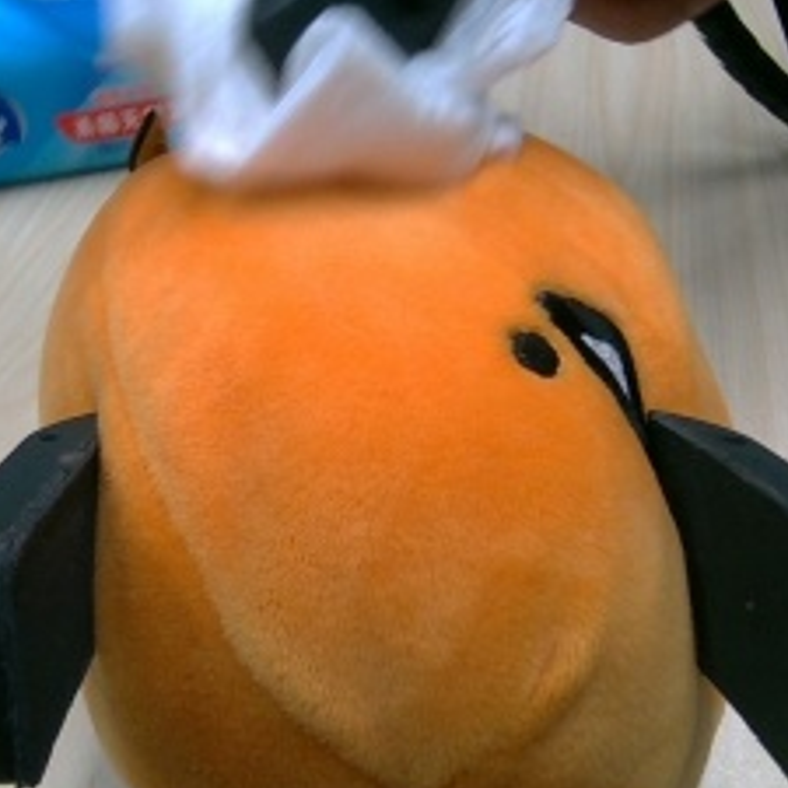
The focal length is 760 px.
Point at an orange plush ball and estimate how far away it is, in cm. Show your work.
Position in the image: (369, 365)
Edges: (103, 487), (653, 482)
Apparent size = √((653 − 103)² + (487 − 482)²) = 550 px
Physical size ≈ 5.7 cm
Distance = focal length × physical size / apparent size = 760 × 5.7 / 550 = 7.9 cm
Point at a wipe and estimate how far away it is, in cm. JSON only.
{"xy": [369, 113], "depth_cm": 9.3}
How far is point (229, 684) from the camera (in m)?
0.068
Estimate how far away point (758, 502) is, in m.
0.070
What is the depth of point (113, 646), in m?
0.076
